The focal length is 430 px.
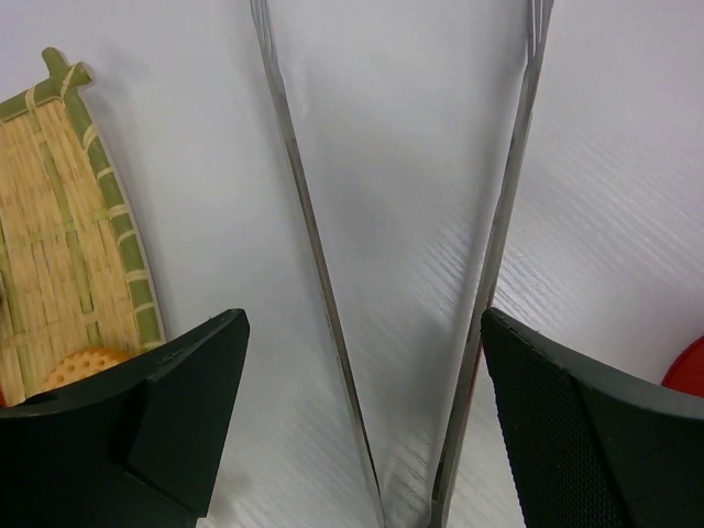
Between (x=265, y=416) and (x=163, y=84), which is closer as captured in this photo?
(x=265, y=416)

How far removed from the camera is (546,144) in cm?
19.5

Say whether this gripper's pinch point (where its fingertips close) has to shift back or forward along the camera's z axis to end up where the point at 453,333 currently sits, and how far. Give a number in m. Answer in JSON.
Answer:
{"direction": "forward", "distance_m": 0.037}

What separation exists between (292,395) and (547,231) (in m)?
0.133

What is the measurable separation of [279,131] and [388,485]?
164 mm

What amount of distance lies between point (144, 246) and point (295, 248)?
0.229 ft

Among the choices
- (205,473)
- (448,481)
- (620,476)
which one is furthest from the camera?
(448,481)

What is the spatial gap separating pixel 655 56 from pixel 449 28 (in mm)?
97

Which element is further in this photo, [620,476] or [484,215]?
[484,215]

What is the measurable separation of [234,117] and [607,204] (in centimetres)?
17.6

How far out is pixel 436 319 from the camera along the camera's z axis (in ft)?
0.614

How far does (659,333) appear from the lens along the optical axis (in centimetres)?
18.3

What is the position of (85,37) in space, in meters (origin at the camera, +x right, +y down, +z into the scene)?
(-0.136, -0.113, 0.212)

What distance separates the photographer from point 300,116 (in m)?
0.202

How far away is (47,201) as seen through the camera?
0.193 metres

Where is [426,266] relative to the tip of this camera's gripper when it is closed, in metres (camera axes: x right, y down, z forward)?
(0.029, -0.018, 0.041)

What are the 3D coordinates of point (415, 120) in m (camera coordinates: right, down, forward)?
(0.027, -0.067, 0.199)

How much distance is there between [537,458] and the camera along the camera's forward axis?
0.336 ft

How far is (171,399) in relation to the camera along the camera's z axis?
0.309ft

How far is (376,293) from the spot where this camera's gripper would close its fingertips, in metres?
0.042

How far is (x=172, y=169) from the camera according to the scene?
201mm

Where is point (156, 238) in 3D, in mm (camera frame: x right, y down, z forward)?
(-92, -12, 197)

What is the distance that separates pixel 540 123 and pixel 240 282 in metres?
0.155

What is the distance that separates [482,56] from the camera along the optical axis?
202 millimetres

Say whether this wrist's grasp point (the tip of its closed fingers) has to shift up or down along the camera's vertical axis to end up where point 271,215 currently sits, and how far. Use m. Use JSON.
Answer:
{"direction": "up", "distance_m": 0.042}

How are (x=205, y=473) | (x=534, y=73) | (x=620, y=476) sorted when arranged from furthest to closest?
(x=534, y=73), (x=205, y=473), (x=620, y=476)

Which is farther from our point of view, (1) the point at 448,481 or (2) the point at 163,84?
(2) the point at 163,84
